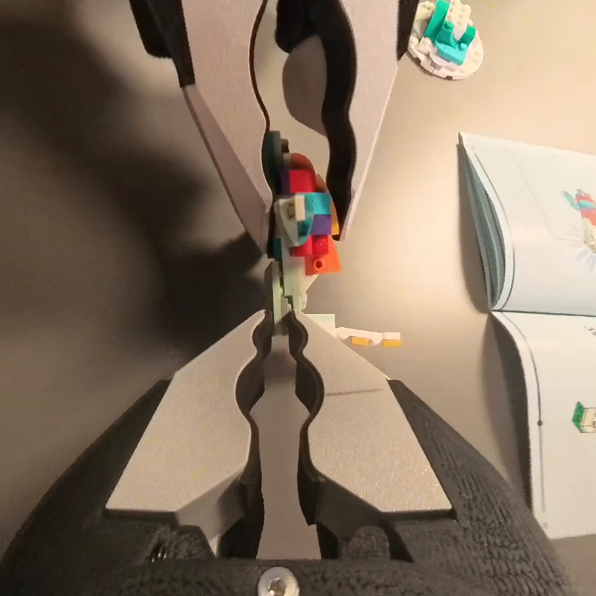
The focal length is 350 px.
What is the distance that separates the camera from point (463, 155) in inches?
10.00

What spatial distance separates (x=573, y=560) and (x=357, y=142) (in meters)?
0.23

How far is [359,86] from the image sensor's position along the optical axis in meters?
0.14

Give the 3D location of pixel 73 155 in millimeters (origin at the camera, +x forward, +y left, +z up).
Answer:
(181, 112, 68)

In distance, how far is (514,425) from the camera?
189 mm

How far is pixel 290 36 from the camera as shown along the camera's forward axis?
15.4 cm

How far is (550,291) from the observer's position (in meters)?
0.22

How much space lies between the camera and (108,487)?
0.203ft

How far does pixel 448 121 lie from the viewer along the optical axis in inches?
10.31

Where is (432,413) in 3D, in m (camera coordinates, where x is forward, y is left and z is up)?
(0.084, -0.032, -0.029)

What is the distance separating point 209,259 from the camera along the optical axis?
7.06 inches

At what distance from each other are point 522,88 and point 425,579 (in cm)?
34.6

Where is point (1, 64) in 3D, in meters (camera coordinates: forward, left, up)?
(0.189, 0.150, 0.114)

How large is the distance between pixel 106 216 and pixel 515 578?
0.638 ft

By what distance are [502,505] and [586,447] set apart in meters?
0.17

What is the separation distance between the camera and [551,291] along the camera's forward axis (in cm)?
21.6
